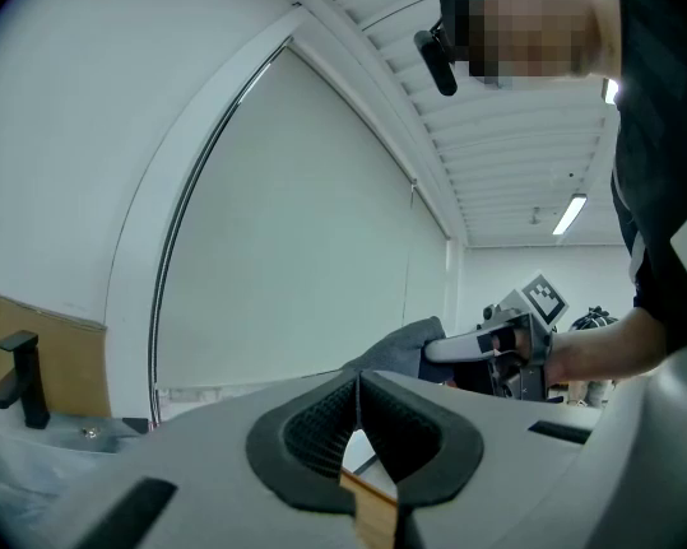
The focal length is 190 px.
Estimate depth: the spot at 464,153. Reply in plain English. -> The camera sees the spot at 464,153 at a depth of 1.82 m.
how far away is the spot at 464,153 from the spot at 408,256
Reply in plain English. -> Between the spot at 408,256 and the spot at 464,153, the distance is 1.47 m.
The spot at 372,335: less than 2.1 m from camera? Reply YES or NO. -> YES
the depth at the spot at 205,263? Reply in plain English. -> The z-distance from the camera to the spot at 205,263 is 0.61 m.
